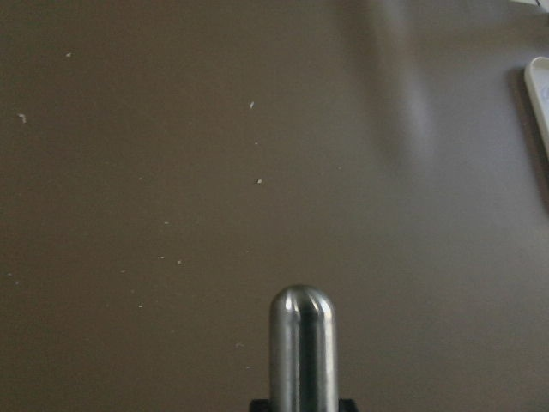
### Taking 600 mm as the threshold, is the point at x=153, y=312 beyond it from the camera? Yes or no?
no

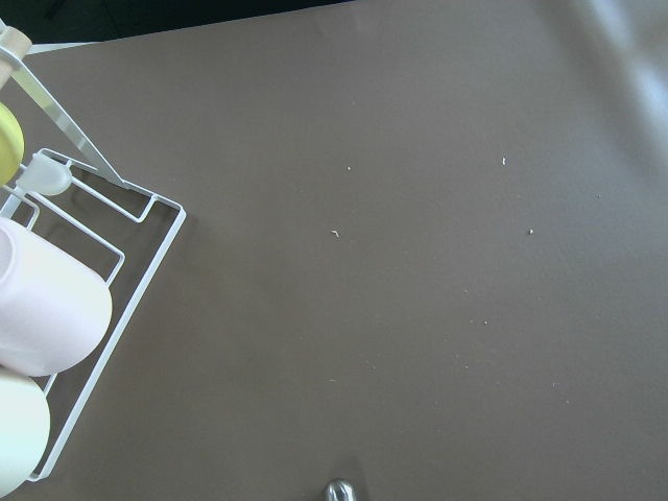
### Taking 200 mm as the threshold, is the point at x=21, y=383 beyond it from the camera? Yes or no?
yes

